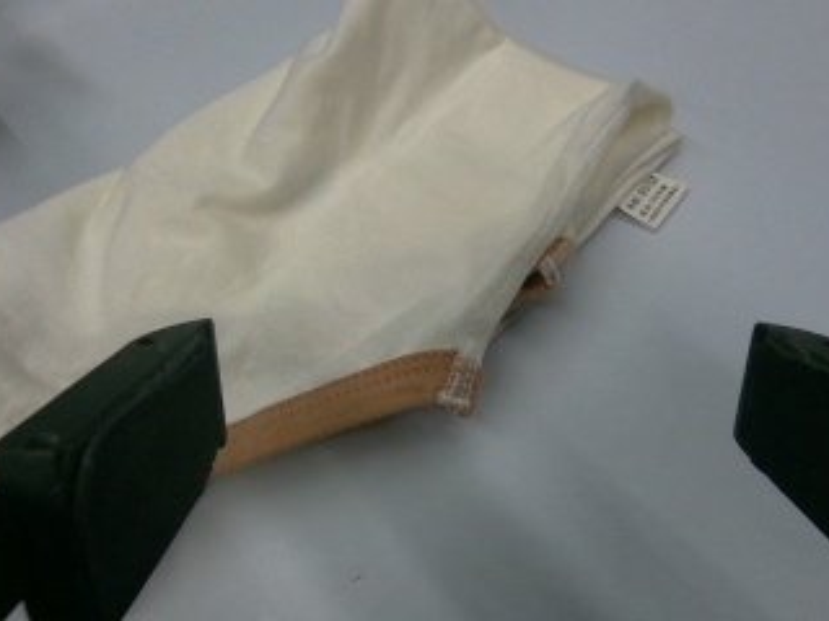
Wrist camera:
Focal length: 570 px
How far apart, point to point, are the cloth seen at (312, 218) and the small white label seen at (654, 197)? -> Around 10.7 centimetres
Planning a pinch grasp on the small white label: how wide is it? -> Around 1.3 centimetres
Quick one: depth of the cloth? -> Around 18.4 centimetres
